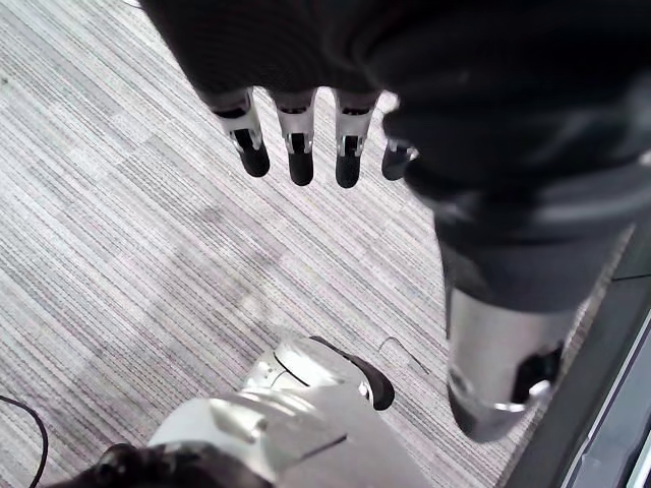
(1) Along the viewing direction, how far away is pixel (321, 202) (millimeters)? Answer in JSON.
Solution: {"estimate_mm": 634}
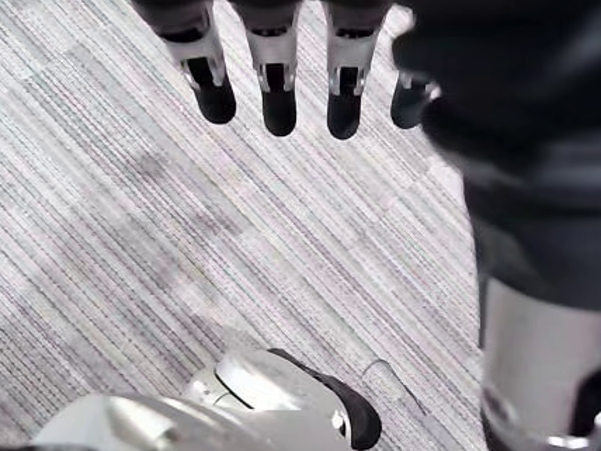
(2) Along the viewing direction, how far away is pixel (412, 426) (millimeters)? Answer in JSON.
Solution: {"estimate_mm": 578}
